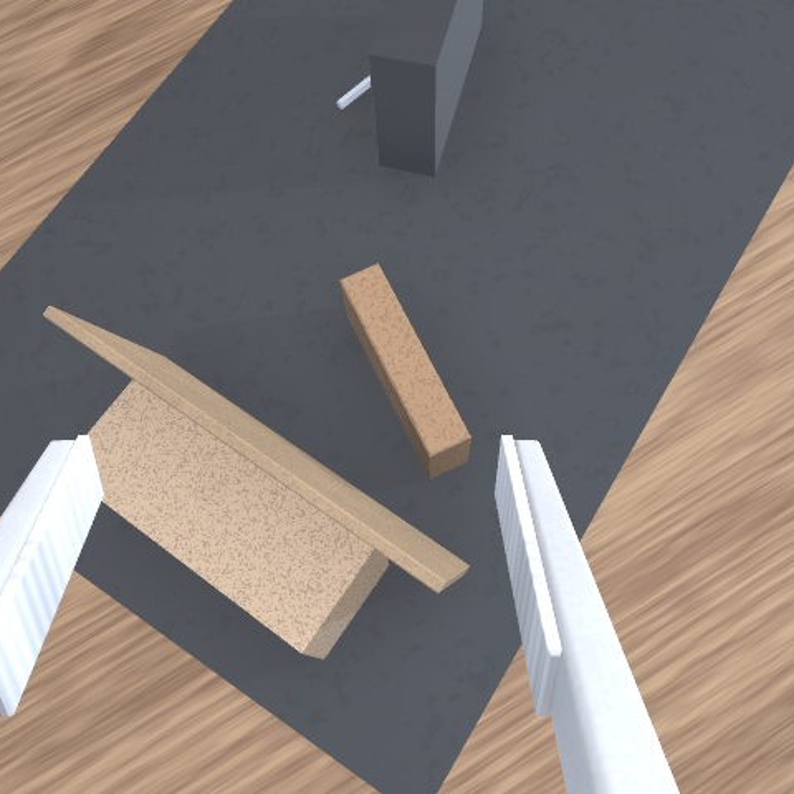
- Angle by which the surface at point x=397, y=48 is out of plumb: 90°
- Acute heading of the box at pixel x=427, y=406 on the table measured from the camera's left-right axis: 65°
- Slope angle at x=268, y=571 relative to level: 0°
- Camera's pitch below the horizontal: 70°
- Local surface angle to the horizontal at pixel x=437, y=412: 0°
